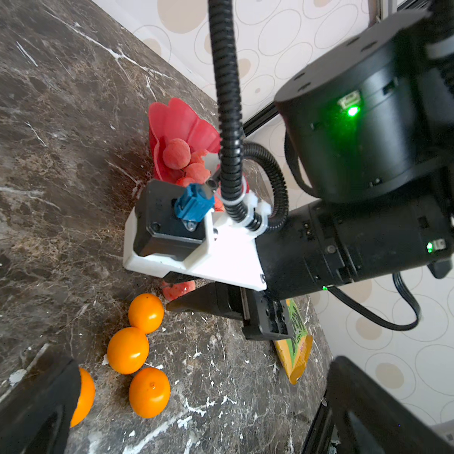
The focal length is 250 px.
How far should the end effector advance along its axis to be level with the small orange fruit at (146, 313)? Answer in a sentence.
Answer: Projected onto the approach axis, the distance from the fingertips to the small orange fruit at (146, 313) comes to 106 mm.
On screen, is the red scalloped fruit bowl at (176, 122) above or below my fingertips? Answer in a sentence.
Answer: The red scalloped fruit bowl at (176, 122) appears above the fingertips in the photo.
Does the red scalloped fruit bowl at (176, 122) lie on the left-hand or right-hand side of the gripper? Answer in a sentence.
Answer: Measured against the claw, the red scalloped fruit bowl at (176, 122) lies left.
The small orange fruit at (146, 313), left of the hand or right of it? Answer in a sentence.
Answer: With the gripper as reference, the small orange fruit at (146, 313) sits to the left.
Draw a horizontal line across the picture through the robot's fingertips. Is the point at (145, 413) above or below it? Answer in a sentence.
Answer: The point at (145, 413) appears below the robot's fingertips in the picture.
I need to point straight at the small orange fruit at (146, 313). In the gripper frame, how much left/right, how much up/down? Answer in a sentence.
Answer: To line the gripper up with the small orange fruit at (146, 313) in its own frame, it should move 49 mm left and 77 mm down.
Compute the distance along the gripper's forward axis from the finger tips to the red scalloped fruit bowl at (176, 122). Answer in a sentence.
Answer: For the fingertips to be even with the red scalloped fruit bowl at (176, 122), the arm must advance 359 mm.
